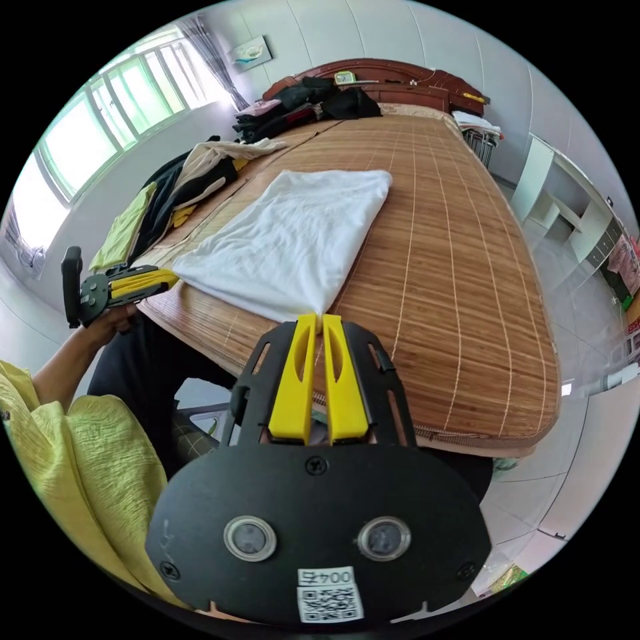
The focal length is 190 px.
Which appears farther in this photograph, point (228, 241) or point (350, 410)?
point (228, 241)

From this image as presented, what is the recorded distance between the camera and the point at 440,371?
15.9cm

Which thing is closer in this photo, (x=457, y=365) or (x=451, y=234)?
(x=457, y=365)

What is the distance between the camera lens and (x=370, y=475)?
1.64 inches

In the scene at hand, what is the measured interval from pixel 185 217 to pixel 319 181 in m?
0.518

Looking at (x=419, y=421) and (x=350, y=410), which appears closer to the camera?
(x=350, y=410)

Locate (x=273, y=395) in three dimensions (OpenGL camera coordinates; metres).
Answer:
(-0.019, -0.028, -0.071)

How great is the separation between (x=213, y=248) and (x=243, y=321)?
0.644ft

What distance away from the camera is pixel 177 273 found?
0.940ft

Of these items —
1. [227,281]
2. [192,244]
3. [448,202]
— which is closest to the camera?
[227,281]

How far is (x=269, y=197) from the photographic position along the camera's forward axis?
35.7 centimetres

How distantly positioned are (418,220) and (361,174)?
0.597 ft

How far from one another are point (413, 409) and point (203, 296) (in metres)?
0.331

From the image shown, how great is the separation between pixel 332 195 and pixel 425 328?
0.322 metres

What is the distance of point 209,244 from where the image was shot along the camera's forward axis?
1.025 feet

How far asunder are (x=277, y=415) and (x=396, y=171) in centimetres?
59.0

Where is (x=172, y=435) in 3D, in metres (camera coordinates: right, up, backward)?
(-0.303, -0.224, -0.262)

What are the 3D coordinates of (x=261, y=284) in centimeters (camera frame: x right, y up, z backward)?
(-8.1, 5.4, -23.9)

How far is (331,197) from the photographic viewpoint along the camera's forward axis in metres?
0.329

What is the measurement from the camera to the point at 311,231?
281 mm

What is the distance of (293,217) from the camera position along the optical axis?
31.2 centimetres

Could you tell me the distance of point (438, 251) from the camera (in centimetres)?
24.7

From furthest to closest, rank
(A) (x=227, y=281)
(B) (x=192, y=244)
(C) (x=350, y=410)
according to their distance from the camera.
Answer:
1. (B) (x=192, y=244)
2. (A) (x=227, y=281)
3. (C) (x=350, y=410)
